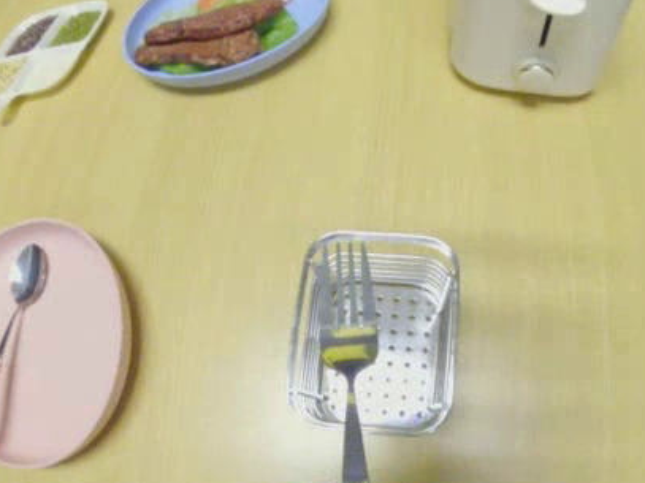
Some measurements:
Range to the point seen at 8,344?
roughly 360mm
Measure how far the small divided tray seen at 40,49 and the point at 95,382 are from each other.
roughly 440mm
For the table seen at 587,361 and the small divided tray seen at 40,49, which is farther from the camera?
the small divided tray
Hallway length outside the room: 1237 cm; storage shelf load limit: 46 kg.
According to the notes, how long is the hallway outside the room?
The hallway is 1237 cm long.
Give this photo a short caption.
Fork above a metal basket
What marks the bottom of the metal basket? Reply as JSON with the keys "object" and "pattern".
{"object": "metal basket", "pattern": "rows of small round holes"}
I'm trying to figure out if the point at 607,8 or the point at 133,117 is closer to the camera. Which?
the point at 607,8
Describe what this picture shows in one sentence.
A fork is over a small metal basket on a light wooden table, with a pink plate holding a spoon, a blue dish of food, a divided tray and a white appliance around it.
